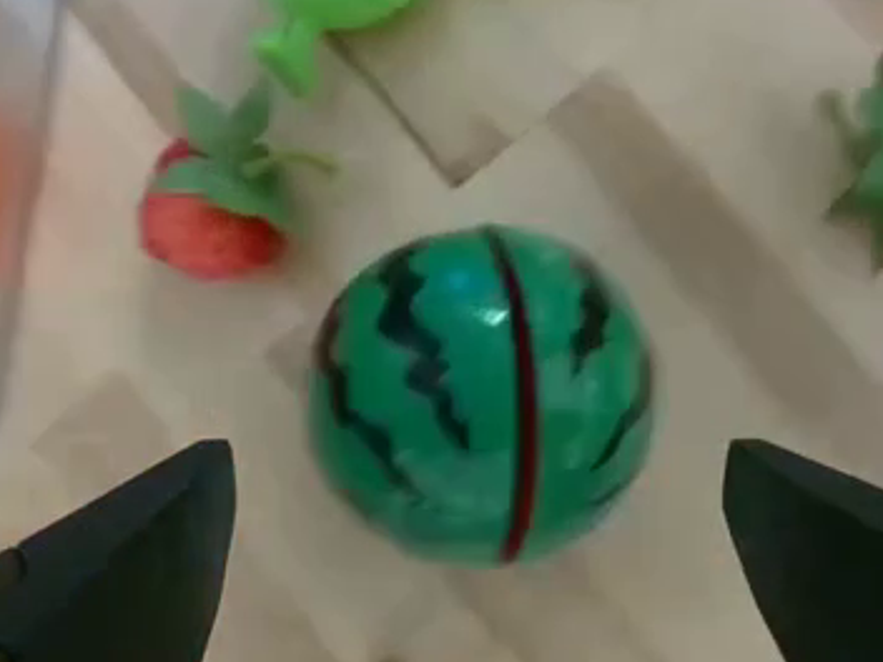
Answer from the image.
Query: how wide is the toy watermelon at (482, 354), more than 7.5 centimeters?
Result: no
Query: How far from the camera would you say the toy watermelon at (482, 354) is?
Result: 12.5 centimeters
